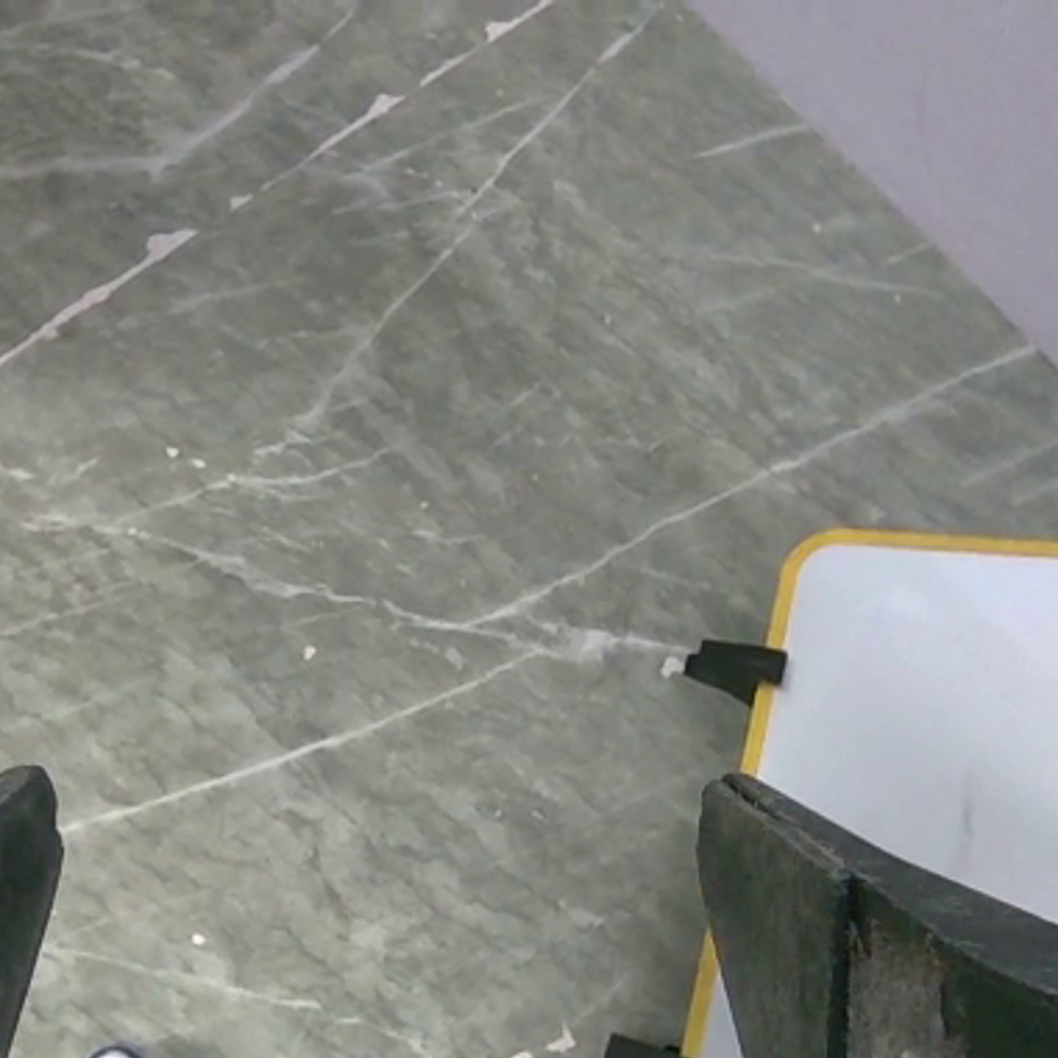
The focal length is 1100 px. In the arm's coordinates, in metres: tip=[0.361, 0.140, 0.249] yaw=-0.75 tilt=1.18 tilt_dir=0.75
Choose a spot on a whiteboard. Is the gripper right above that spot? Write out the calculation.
Whiteboard: pixel (1051, 722)
Going straight down, the gripper lands at: (288, 908)
Offset right in the image ≈ 0.243 m
Offset up in the image ≈ 0.059 m
Image right, in the arm's axes = (cos(yaw), sin(yaw)) = (cos(-0.75), sin(-0.75)) = (0.732, -0.682)
Image up, in the arm's axes = (-sin(yaw), cos(yaw)) = (0.682, 0.732)
Move = offset right × image right + offset up × image up = 0.243 × (0.732, -0.682) + 0.059 × (0.682, 0.732) = (0.218, -0.123) m
New position = tip + move = (0.361, 0.140) + (0.218, -0.123) = (0.579, 0.017) m
Length of the move = √(0.218² + (-0.123)²) = 0.250 m
Lined up (within 0.02 m)? 0.250 ≥ 0.02, so no
